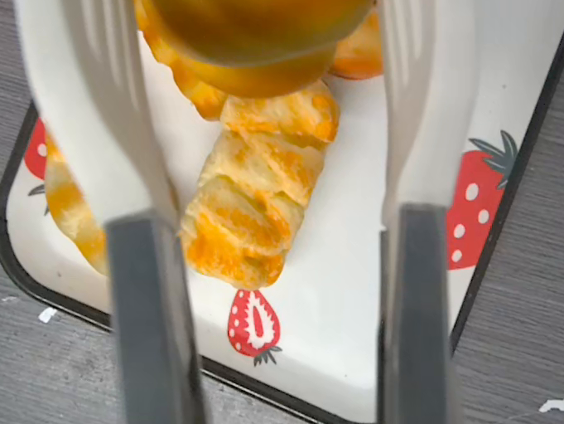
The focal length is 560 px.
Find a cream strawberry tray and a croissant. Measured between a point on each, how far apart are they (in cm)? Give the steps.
Cream strawberry tray: at (288, 338), depth ≈ 32.1 cm
Croissant: at (267, 158), depth ≈ 27.7 cm
Offset across the image ≈ 9.6 cm
Depth offset = 32.1 − 27.7 = 4.4 cm
Distance = √(offset across the image² + depth offset²) = √(9.6² + 4.4²) = 10.6 cm
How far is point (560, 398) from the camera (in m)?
0.321
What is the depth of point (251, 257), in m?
0.284
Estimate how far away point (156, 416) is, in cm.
6.5
